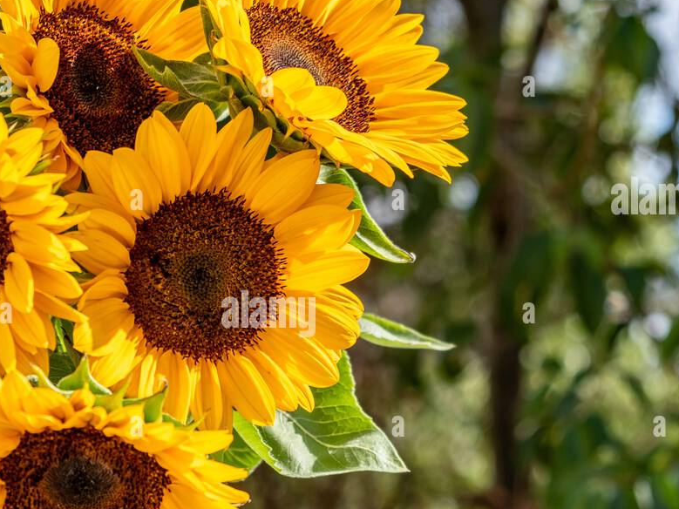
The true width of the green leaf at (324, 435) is 0.062 meters.
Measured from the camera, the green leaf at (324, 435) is 0.712 meters away.
